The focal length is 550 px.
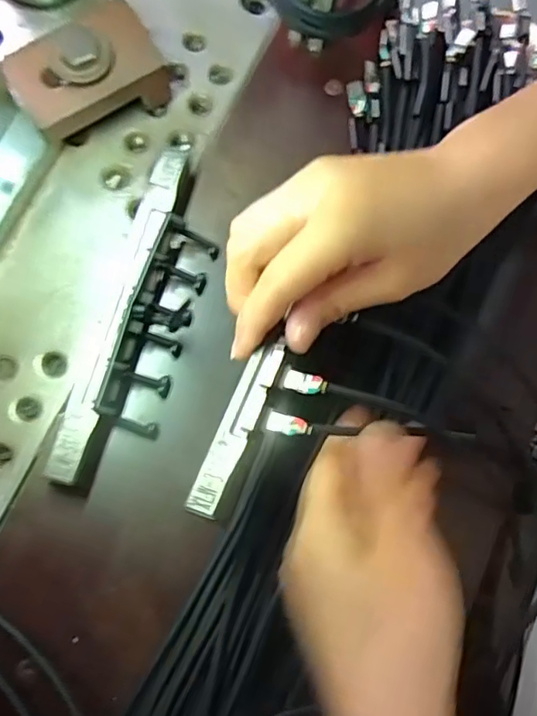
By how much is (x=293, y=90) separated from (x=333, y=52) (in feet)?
0.112

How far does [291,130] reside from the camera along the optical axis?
12.87 inches

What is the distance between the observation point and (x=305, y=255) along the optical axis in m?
0.228

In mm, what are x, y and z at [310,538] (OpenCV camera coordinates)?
(17, 71, 212)

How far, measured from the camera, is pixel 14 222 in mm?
304

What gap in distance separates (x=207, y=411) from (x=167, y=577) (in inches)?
3.31

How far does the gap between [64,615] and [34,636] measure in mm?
16

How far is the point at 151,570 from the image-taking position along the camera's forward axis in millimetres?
263

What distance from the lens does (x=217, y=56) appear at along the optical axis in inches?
13.44

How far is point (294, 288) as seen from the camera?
0.233 metres

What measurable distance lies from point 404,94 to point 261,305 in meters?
0.176

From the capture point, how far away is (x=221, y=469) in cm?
22.8

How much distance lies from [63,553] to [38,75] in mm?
241

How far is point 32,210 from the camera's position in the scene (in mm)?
306

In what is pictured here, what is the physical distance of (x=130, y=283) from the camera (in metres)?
0.283

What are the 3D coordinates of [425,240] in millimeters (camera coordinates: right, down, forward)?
(65, -48, 231)

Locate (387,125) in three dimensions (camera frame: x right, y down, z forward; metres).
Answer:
(0.068, -0.132, 0.327)

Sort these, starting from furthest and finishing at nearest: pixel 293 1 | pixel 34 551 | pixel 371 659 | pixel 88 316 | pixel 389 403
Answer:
pixel 293 1, pixel 88 316, pixel 34 551, pixel 389 403, pixel 371 659

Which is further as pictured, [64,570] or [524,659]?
[524,659]

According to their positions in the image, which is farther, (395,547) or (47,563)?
(47,563)

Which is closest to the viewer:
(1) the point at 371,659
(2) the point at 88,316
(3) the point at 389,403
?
(1) the point at 371,659

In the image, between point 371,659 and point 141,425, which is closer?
point 371,659

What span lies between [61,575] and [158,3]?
32.5 cm
